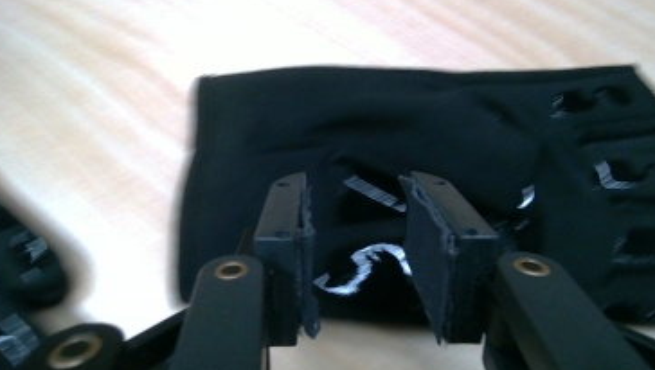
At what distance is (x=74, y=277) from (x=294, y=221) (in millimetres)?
106

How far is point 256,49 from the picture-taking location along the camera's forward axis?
6.91 inches

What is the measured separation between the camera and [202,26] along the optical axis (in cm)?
18.1

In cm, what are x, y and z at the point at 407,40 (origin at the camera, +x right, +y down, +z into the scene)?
(3.7, -6.6, 17.7)

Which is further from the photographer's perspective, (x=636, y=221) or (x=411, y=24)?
(x=411, y=24)

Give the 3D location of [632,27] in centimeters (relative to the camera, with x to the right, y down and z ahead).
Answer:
(14.2, -7.3, 18.0)

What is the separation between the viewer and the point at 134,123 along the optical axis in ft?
0.529

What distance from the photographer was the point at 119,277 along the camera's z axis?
0.452 feet

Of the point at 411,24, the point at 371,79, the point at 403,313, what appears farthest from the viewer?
the point at 411,24

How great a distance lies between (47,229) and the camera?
144 millimetres

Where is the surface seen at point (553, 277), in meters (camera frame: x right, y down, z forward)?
(0.037, 0.015, 0.065)

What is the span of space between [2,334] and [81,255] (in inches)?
1.32

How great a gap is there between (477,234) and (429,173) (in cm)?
6.8

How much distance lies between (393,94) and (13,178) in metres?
0.151

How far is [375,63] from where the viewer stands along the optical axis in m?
0.172

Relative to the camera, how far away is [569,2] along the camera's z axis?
0.186 m

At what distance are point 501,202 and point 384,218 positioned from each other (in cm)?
4.1

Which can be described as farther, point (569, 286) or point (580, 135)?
point (580, 135)

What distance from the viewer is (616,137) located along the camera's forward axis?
0.145m

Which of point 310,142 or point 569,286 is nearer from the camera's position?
point 569,286

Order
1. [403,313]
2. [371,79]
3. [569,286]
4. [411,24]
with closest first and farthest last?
[569,286], [403,313], [371,79], [411,24]

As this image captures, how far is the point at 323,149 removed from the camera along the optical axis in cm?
14.0

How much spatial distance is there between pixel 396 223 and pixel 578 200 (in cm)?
6.4
